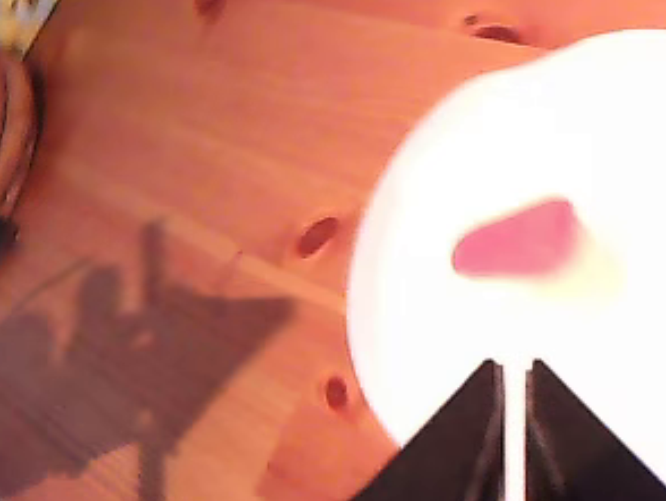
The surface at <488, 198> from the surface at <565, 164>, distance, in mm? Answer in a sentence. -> The actual distance between the surface at <488, 198> and the surface at <565, 164> is close to 39mm.
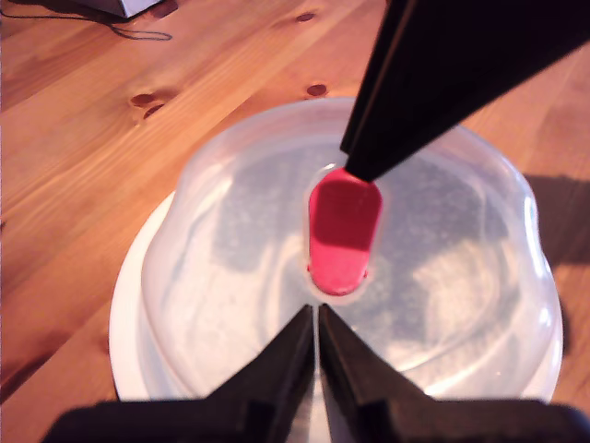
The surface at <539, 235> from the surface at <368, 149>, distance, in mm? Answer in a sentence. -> The actual distance between the surface at <539, 235> and the surface at <368, 149> is close to 154mm.
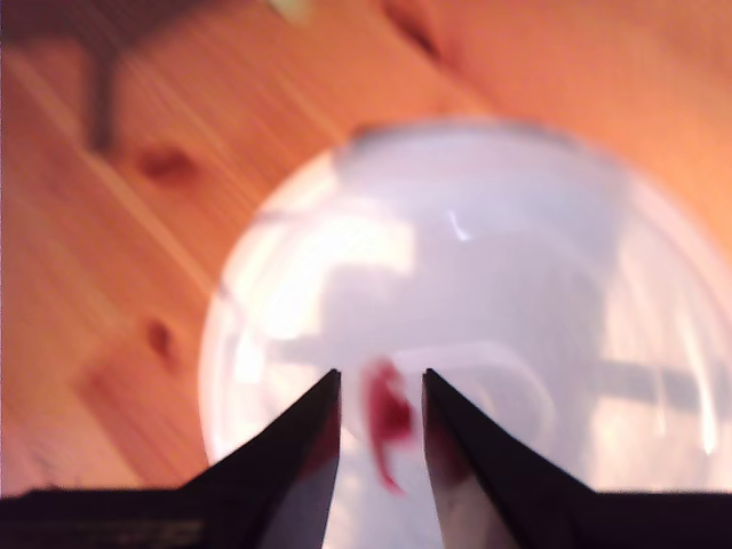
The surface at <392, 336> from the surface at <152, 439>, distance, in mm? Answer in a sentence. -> The actual distance between the surface at <392, 336> and the surface at <152, 439> is close to 133mm.
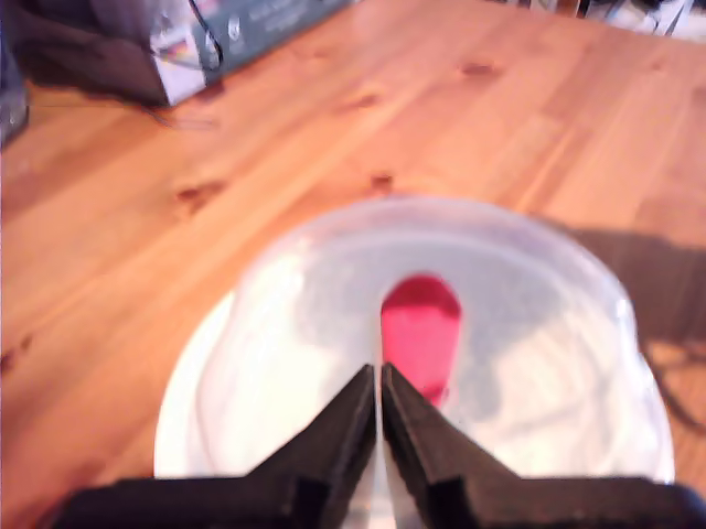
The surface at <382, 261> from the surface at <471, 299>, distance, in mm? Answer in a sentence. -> The actual distance between the surface at <382, 261> and the surface at <471, 299> is close to 51mm.
